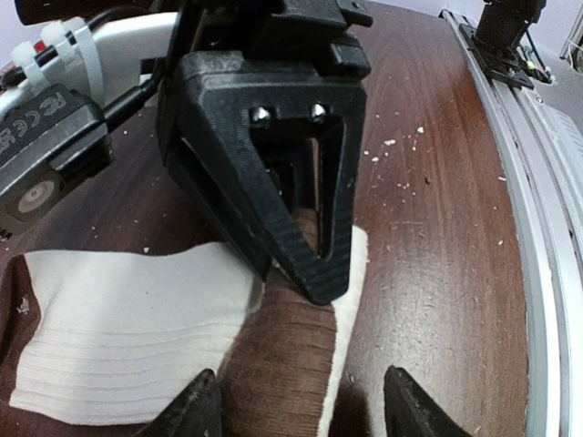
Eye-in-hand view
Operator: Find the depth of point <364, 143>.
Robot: It's 18.9 centimeters away.
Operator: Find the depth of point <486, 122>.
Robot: It's 21.9 centimeters away.
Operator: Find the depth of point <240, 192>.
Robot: It's 8.5 centimeters away.
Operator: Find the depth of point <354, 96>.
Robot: It's 9.9 centimeters away.
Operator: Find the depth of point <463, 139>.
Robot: It's 20.1 centimeters away.
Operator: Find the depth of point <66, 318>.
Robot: It's 10.6 centimeters away.
